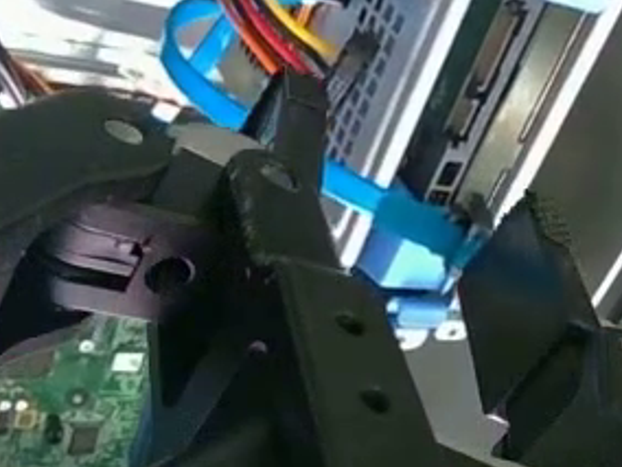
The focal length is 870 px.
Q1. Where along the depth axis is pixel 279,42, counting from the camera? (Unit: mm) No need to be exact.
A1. 174

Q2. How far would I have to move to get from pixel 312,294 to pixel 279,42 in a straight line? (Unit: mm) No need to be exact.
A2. 95

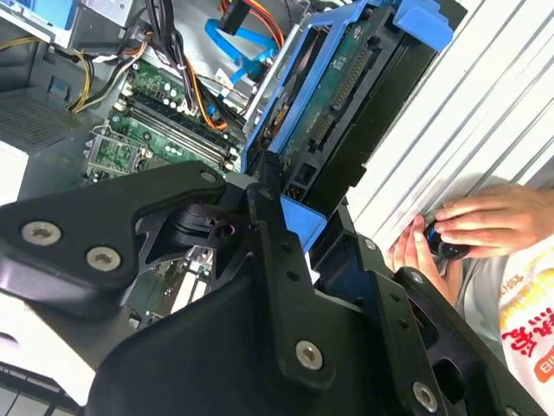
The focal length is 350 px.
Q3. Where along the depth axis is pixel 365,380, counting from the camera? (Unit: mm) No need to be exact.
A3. 70

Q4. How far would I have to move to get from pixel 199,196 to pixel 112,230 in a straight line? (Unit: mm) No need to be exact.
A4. 34

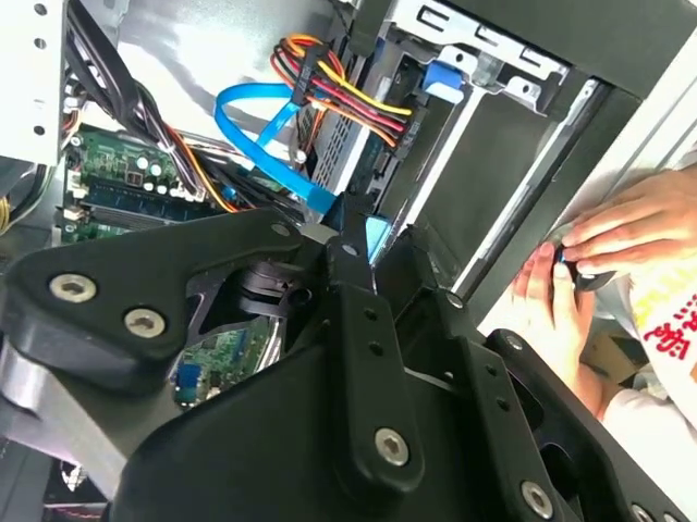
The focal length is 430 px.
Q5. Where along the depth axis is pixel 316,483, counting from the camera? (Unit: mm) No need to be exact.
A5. 60

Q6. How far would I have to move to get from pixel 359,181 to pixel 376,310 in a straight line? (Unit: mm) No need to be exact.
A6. 124

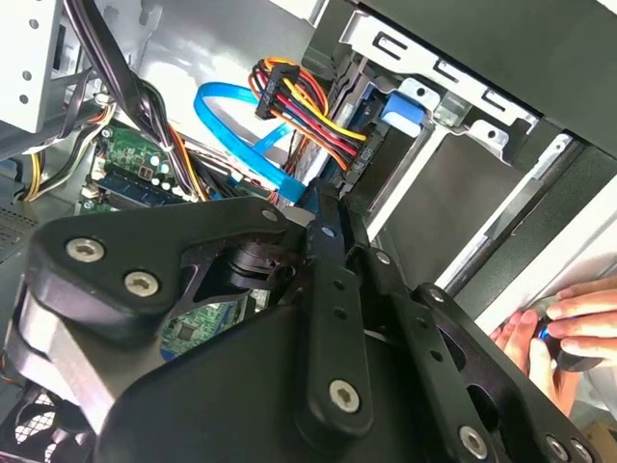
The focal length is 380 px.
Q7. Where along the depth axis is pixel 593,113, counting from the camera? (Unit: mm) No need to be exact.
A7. 139

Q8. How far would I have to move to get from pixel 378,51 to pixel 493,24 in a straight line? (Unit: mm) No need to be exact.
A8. 38

